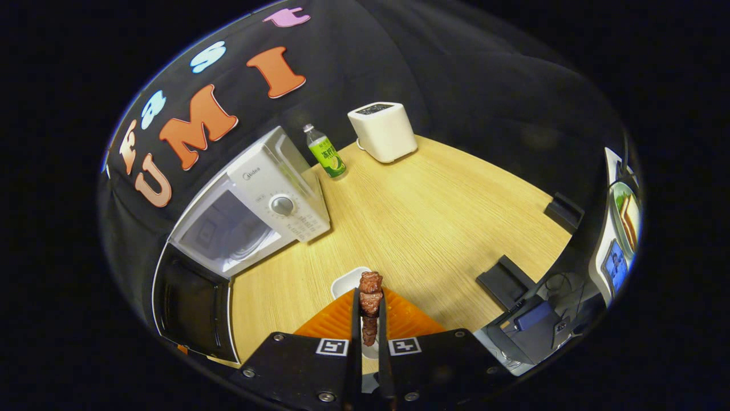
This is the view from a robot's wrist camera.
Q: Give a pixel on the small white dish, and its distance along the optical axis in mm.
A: (349,281), 260 millimetres
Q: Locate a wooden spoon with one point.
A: Not in this picture
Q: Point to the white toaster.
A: (383,131)
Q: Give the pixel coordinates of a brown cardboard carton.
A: No brown cardboard carton in this image
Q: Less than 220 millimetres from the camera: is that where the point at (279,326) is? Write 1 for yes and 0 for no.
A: 0
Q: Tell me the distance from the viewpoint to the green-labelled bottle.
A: 473 millimetres
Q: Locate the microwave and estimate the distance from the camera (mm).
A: (280,188), 290 millimetres
